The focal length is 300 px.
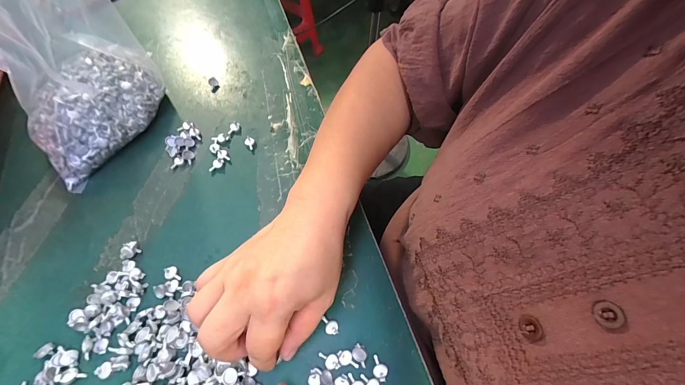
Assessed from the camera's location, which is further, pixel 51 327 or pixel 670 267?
pixel 51 327

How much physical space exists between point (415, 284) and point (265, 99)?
0.903 ft

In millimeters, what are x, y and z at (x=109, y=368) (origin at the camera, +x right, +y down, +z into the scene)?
(-177, 134, 229)

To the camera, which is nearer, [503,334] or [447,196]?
[503,334]

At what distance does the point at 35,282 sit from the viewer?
26.4cm

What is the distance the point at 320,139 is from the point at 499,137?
0.14 metres

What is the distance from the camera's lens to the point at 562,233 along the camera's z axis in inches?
6.61

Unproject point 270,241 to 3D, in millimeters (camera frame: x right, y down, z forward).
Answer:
(-51, 34, 213)

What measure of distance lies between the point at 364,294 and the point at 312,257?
3.28 inches

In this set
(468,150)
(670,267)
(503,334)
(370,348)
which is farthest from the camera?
(370,348)

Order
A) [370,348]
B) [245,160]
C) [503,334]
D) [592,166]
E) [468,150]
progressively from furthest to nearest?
1. [245,160]
2. [370,348]
3. [468,150]
4. [503,334]
5. [592,166]

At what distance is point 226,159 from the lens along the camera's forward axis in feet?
1.07

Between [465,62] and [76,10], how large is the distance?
0.36m

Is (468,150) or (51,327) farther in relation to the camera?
(51,327)

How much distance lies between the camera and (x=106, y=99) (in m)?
0.32

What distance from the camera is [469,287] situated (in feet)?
0.65

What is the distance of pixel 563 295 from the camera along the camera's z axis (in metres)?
0.17

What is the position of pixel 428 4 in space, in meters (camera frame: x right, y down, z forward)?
(0.076, -0.166, 0.267)

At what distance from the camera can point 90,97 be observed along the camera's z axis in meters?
0.32

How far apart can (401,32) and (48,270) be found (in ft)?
1.26

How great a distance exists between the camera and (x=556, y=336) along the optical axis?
16.4cm

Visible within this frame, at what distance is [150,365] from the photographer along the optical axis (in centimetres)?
22.9

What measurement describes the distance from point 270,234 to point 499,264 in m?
0.15
